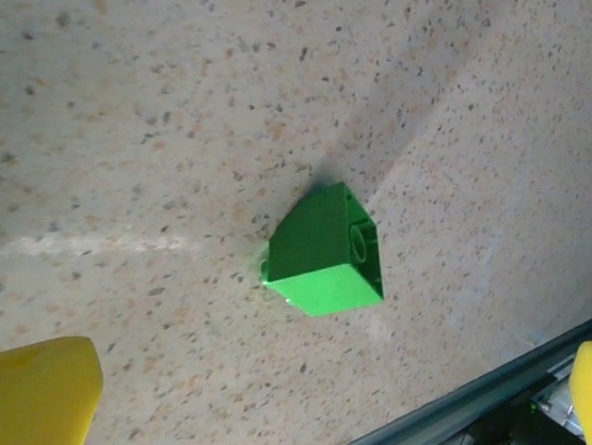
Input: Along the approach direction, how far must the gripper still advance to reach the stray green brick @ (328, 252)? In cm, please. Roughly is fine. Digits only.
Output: 6
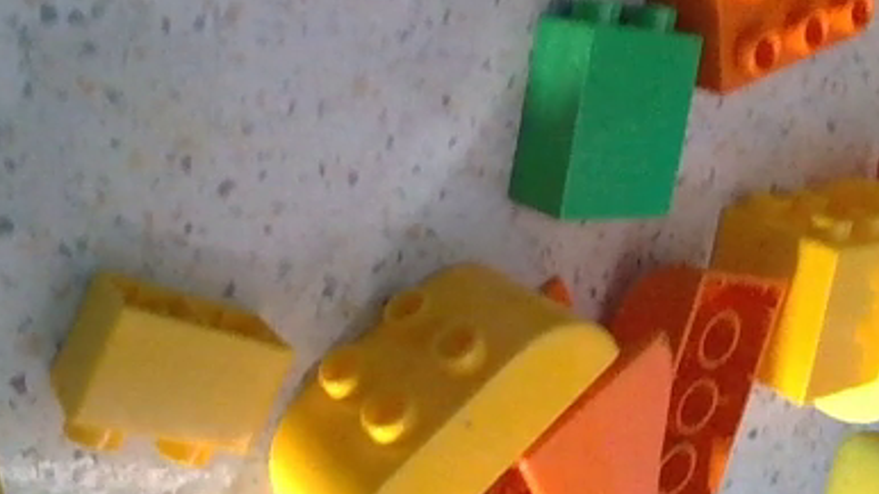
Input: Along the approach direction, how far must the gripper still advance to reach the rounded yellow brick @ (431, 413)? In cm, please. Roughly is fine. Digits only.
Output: 4
